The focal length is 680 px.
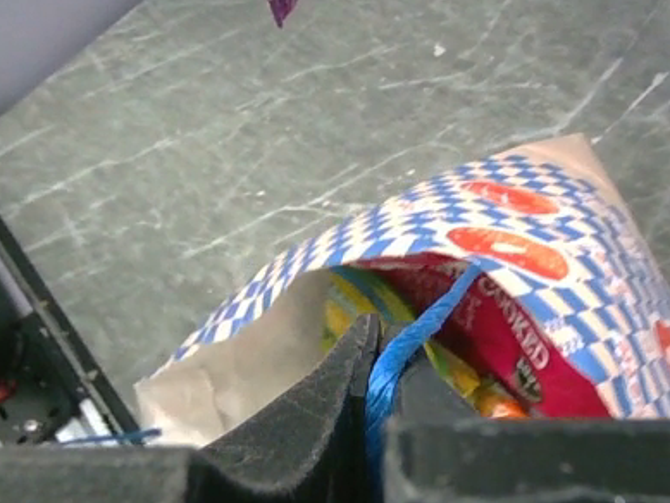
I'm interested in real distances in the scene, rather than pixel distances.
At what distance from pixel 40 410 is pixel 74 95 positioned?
13.62 inches

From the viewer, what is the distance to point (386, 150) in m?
0.627

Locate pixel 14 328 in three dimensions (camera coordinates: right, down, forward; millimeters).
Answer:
(-293, 71, 657)

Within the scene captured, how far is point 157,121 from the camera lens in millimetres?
722

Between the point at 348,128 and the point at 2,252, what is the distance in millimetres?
369

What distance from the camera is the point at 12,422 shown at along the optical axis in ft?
2.042

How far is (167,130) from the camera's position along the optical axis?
0.713m

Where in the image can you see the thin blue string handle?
(424, 319)

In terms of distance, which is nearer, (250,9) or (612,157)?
(612,157)

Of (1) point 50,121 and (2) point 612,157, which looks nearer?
(2) point 612,157

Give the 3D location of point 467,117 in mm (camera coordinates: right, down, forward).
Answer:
(123, -123, 616)

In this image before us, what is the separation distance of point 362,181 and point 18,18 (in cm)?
43.5

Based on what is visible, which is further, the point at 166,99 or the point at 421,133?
the point at 166,99

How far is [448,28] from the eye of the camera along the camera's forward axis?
0.660 meters

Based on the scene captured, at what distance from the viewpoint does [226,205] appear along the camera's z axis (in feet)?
2.154

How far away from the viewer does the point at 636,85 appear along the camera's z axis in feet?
1.893

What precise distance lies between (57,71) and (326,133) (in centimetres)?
35.1

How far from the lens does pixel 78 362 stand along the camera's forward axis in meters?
0.640
